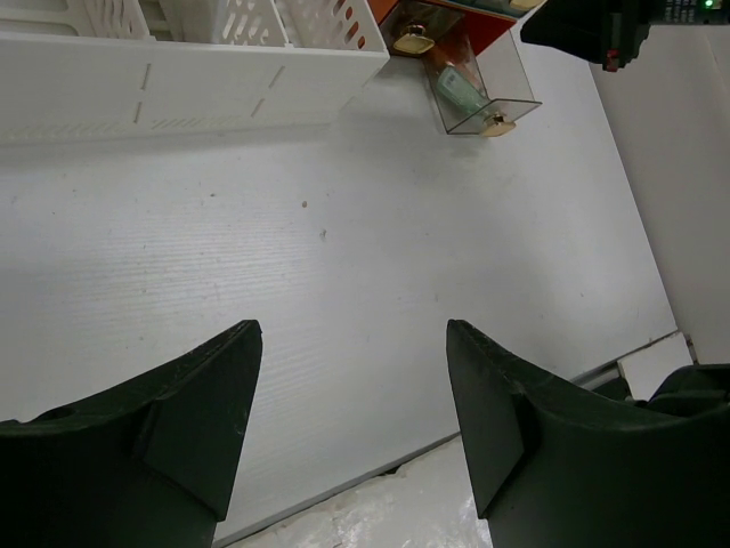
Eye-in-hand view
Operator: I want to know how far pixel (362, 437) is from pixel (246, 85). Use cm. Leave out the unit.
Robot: 25.3
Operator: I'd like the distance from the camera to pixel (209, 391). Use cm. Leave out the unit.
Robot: 10.1
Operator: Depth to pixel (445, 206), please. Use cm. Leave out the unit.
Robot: 43.8
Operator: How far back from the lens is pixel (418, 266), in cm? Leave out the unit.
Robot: 39.8
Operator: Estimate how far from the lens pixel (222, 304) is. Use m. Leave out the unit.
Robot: 0.295
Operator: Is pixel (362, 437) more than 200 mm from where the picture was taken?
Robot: Yes.
